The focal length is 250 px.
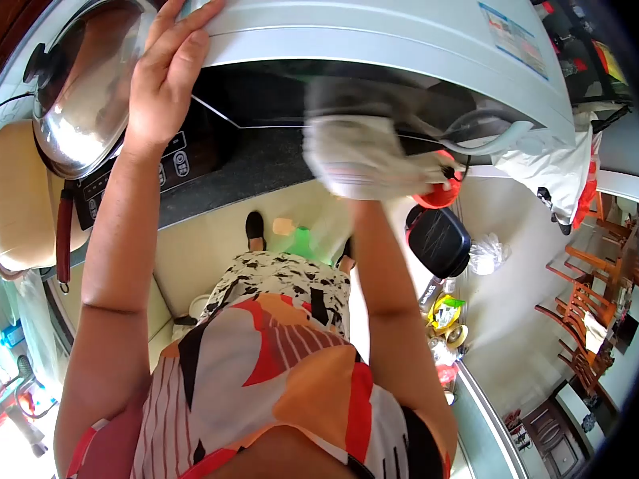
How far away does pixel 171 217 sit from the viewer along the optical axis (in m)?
0.412

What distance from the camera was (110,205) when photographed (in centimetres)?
15.7

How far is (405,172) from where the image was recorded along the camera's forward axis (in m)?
0.371

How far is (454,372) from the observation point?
1381 millimetres

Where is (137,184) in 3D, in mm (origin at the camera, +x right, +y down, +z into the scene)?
(-150, -48, 160)

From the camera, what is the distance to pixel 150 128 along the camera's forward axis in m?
0.140

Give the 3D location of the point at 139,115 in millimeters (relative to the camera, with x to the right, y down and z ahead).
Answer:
(-130, -95, 129)

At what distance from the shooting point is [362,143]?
28.0 cm

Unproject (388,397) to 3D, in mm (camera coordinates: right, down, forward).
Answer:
(73, 151, 196)

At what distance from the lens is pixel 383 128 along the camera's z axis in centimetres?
28.0

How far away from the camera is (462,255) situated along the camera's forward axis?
122.9cm

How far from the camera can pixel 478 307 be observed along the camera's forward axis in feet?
4.301
